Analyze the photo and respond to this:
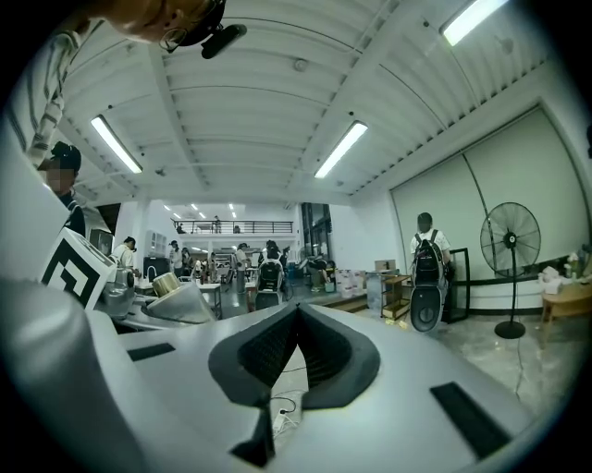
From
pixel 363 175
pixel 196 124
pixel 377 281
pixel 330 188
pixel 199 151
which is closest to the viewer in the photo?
pixel 196 124

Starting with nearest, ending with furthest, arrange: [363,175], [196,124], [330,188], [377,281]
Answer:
[196,124]
[377,281]
[363,175]
[330,188]

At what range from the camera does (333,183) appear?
10.036 ft

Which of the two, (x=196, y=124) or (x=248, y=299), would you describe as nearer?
(x=196, y=124)

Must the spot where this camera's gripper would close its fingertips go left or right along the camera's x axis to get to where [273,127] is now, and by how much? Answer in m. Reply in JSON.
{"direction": "left", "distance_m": 0.291}

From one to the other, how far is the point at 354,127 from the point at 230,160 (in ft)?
6.205

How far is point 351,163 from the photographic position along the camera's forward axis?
91.82 inches

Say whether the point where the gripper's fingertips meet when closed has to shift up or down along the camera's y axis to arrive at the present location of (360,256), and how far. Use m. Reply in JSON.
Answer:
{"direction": "down", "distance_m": 0.485}

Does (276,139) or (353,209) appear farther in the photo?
(353,209)

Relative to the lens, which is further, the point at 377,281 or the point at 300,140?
the point at 377,281

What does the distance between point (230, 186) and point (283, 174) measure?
1183 mm

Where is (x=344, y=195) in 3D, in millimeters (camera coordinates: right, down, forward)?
(1330, -1133, 3637)

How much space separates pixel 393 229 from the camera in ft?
8.521

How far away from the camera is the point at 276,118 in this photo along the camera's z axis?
140.0cm

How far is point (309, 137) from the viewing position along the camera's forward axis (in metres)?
1.741

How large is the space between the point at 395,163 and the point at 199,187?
4.004m

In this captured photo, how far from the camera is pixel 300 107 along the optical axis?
127.1cm

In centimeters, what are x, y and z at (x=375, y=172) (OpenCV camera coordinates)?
(169.5, -138.3, 260.9)

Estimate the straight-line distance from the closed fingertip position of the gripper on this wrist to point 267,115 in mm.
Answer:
1976

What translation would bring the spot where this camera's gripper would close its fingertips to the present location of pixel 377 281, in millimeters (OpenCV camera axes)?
(1535, 790, 2221)

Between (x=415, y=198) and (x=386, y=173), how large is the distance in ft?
2.717

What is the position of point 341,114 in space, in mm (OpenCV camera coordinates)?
(531, -1432, 1273)

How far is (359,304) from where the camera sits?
2.621m

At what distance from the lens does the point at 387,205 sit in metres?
2.721

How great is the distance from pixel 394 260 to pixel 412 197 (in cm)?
136.6

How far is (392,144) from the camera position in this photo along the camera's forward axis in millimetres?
1787

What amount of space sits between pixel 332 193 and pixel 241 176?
88.54 inches
